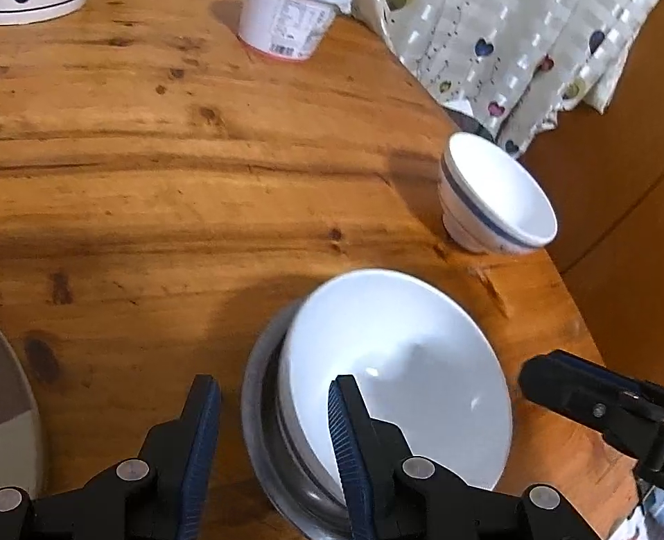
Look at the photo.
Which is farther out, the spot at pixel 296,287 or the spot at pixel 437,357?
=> the spot at pixel 296,287
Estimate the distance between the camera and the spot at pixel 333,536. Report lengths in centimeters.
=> 13.4 cm
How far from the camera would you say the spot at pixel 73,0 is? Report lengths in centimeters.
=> 32.5 cm
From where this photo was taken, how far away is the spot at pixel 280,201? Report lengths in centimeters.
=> 28.1 cm
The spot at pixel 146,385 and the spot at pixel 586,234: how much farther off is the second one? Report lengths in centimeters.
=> 74.3 cm
